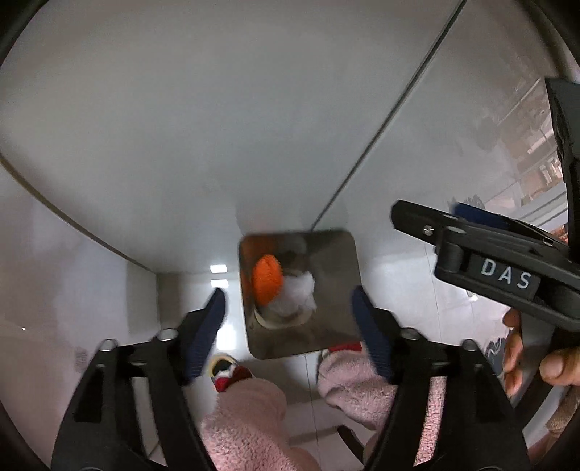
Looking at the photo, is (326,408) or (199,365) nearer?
(199,365)

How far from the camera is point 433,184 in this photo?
247mm

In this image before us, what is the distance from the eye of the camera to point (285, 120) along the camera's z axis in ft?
0.457

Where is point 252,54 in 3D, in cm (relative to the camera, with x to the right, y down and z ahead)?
(-2.0, -9.4, 8.8)

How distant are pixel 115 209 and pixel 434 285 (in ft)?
3.284

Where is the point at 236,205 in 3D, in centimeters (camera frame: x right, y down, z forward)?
(-6.2, -3.2, 24.9)

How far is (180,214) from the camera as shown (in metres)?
0.247

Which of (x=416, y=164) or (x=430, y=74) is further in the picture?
(x=416, y=164)

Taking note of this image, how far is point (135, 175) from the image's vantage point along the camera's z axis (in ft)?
0.527

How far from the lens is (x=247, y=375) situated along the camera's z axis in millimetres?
500

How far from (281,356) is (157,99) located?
1.083ft

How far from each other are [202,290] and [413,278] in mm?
742

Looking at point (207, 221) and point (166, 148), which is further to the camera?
point (207, 221)

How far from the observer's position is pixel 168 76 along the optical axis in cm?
8.7

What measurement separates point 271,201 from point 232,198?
46 millimetres

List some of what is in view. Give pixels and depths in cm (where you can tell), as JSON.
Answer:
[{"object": "crumpled white tissue", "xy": [298, 291]}, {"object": "orange foam net", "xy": [266, 283]}, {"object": "square steel trash bin", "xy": [340, 289], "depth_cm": 35.0}]

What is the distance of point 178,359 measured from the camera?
0.212 ft

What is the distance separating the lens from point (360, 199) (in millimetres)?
273
